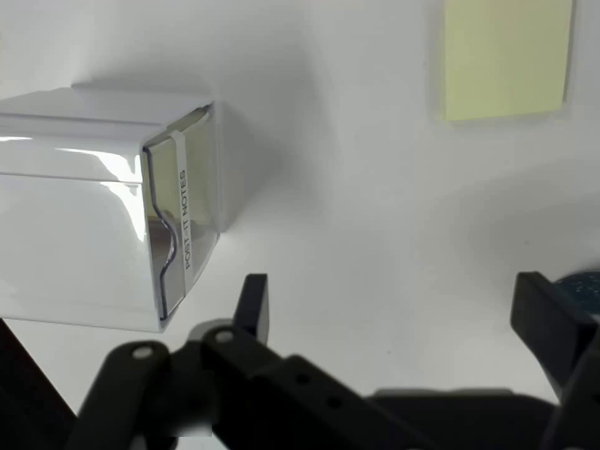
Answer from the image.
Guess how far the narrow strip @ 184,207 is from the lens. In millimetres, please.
263 mm
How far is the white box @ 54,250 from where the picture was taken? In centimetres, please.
24.0 cm
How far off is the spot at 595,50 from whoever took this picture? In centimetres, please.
29.1 cm
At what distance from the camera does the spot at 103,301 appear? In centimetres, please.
25.0 cm
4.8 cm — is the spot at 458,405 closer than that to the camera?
no
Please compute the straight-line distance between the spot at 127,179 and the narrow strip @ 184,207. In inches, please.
2.0 in
